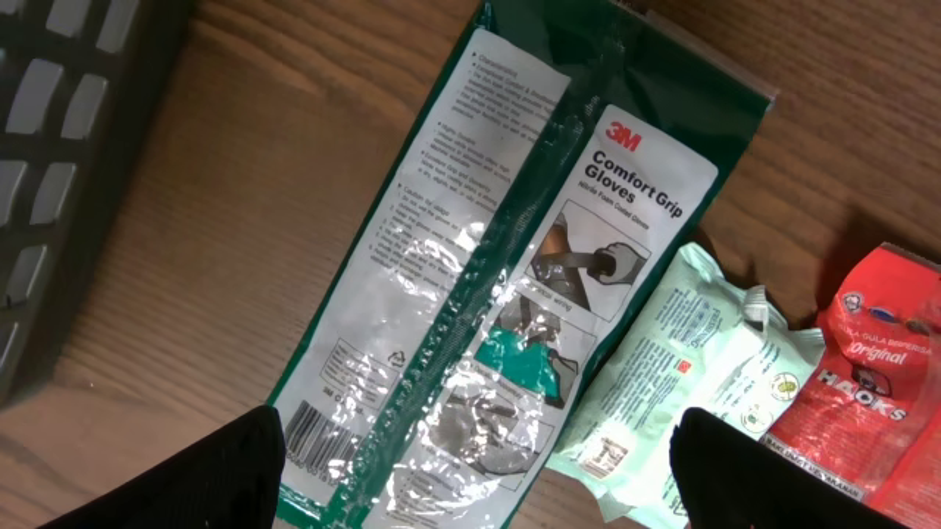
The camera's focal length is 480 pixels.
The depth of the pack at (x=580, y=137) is twenty-one centimetres.
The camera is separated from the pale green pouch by twenty-one centimetres.
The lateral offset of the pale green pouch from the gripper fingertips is eleven centimetres right.
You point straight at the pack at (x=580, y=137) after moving five centimetres right and three centimetres up.
